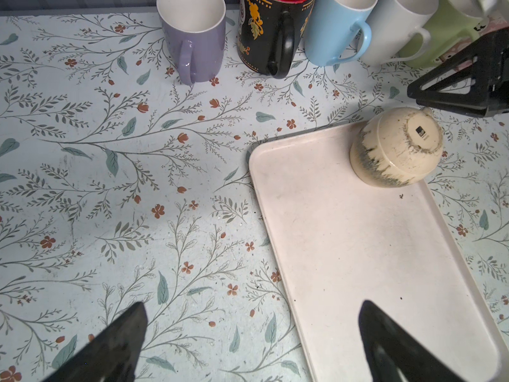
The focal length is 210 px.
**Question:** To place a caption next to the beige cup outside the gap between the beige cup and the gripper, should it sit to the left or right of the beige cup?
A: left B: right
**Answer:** B: right

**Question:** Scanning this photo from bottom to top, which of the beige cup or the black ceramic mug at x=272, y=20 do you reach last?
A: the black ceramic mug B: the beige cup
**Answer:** A: the black ceramic mug

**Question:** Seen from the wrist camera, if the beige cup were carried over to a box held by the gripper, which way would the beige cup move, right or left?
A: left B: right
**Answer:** A: left

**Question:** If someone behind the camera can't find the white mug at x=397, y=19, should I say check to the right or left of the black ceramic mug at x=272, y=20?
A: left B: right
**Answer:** B: right

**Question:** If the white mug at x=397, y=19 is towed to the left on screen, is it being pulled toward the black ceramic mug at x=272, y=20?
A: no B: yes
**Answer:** B: yes

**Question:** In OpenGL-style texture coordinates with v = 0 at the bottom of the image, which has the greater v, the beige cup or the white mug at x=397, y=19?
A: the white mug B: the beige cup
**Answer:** A: the white mug

